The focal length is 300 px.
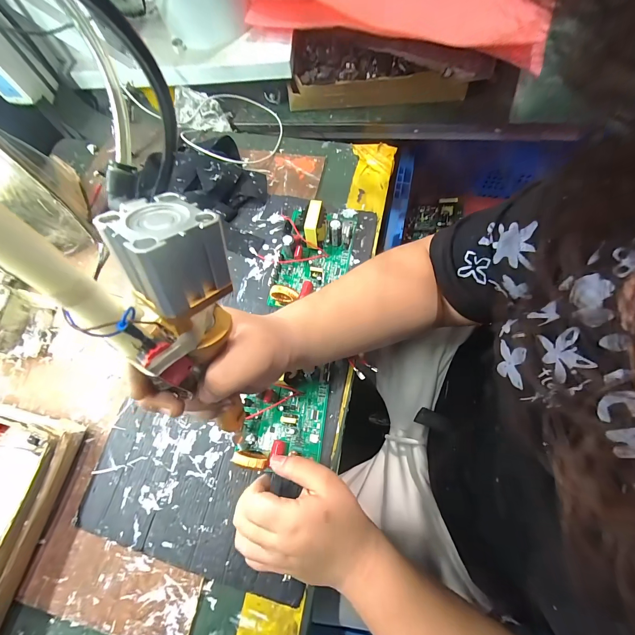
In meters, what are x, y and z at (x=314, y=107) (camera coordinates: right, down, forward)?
(-0.006, -0.407, 0.578)

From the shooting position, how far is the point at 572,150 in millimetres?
737

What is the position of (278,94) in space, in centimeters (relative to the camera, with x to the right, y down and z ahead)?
(-7.4, -42.0, 56.3)

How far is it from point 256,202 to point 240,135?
16.8 cm

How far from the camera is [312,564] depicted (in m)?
0.256

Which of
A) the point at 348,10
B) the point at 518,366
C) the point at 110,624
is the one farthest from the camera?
the point at 348,10

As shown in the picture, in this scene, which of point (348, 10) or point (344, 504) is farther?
point (348, 10)

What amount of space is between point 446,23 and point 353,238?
0.481m

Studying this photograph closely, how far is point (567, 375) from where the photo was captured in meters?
0.217

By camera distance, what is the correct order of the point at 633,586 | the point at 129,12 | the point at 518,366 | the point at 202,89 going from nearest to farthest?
the point at 633,586 → the point at 518,366 → the point at 129,12 → the point at 202,89

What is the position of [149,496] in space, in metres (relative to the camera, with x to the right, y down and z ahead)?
(-0.182, 0.194, 0.324)

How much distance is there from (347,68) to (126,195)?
0.539 m

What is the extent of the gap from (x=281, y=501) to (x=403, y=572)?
128 millimetres

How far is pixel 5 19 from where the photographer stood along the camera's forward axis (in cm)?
42.1

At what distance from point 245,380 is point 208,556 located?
0.241m

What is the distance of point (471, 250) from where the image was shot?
29.0 centimetres

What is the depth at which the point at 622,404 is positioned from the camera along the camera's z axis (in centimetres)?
18.2

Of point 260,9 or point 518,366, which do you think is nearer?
point 518,366

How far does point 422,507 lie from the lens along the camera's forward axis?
0.416m

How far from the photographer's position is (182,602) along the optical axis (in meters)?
0.293

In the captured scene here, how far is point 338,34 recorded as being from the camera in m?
0.493

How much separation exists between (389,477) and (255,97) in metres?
0.720

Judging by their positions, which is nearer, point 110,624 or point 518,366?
point 518,366
